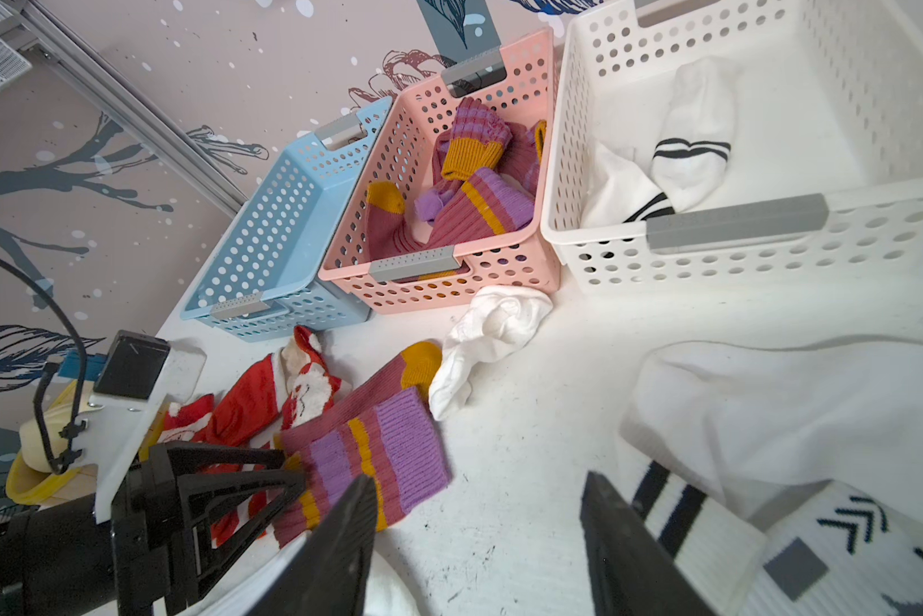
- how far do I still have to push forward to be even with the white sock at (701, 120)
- 29.3 centimeters.
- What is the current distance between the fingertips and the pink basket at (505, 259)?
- 20.3 centimeters.
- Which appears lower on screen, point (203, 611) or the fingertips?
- Point (203, 611).
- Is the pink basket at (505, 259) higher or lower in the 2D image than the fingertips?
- Higher.
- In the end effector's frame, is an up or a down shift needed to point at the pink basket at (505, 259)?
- Down.
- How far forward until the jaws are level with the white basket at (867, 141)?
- 21.1 centimeters.
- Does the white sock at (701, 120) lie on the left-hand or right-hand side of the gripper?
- Right.
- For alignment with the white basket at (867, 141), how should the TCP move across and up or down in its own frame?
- 26.6 centimeters right and 4.8 centimeters up.
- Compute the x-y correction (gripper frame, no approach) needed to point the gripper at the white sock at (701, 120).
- 19.5 centimeters right and 5.3 centimeters up.
